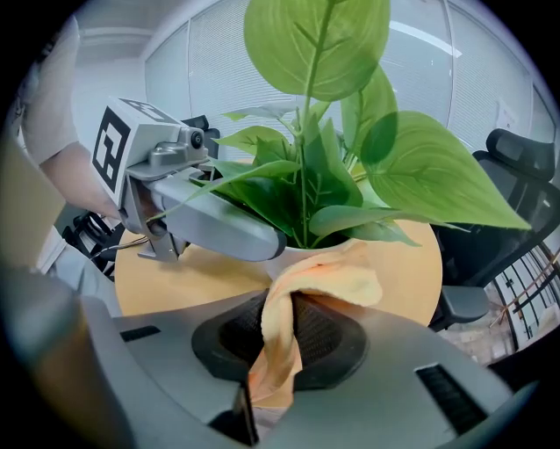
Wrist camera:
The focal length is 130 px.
which is deeper the surface at (242, 125) or the surface at (404, 223)
surface at (242, 125)
Distance from the surface at (282, 130) to the surface at (242, 125) (inches)? Digits only.
14
Could you estimate how far the surface at (240, 105) is from the camera (inches)? Digits only.
34
Could you work out the distance between the surface at (233, 126) and the surface at (240, 105) (inches)? Digits only.
8
What depth would a depth sensor at the camera report for the surface at (192, 126) (inches)? Digits only.
38
Find the distance between the surface at (200, 127) and the camera. [inches] Digits only.
38
Need depth of the surface at (282, 130) from the camera. [inches] Digits only.
35
